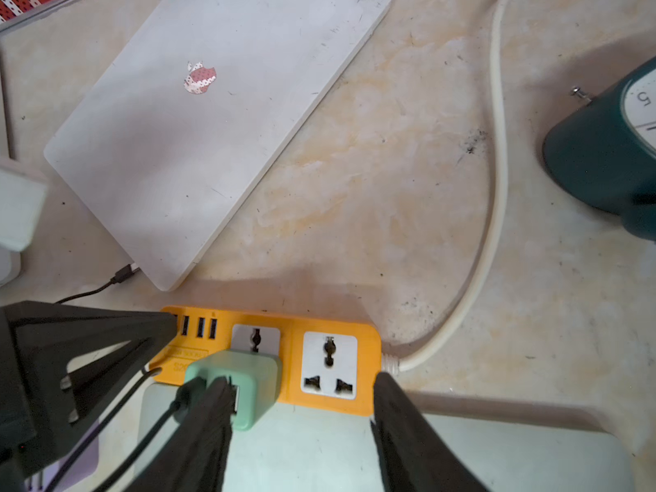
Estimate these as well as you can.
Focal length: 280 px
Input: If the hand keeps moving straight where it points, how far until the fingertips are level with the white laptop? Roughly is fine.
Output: It's 19 centimetres.
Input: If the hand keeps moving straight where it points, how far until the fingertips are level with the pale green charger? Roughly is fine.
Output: It's 3 centimetres.
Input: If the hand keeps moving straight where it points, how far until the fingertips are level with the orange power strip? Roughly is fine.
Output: It's 7 centimetres.
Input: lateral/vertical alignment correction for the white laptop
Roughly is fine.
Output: 9 centimetres to the left and 5 centimetres up in the gripper frame.
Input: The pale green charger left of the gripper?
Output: Yes
